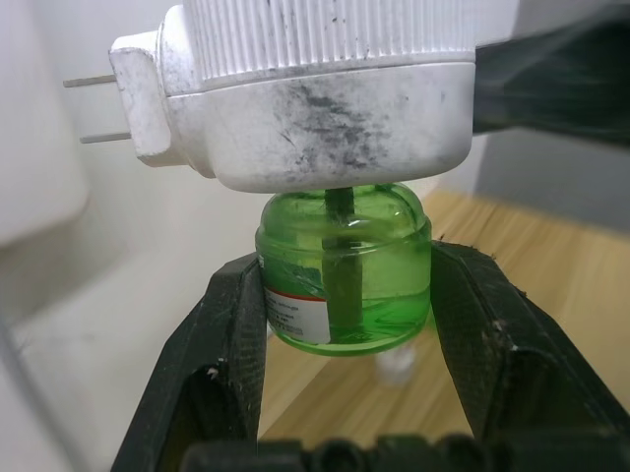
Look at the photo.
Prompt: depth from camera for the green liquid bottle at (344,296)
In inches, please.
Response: 3.2 inches

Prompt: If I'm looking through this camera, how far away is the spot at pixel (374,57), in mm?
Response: 57 millimetres

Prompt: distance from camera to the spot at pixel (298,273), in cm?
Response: 8.2 centimetres

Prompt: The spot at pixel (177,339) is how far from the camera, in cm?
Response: 6.9 centimetres

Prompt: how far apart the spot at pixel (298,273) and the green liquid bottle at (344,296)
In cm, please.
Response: 1.1 centimetres

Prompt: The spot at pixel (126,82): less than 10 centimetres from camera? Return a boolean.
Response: true

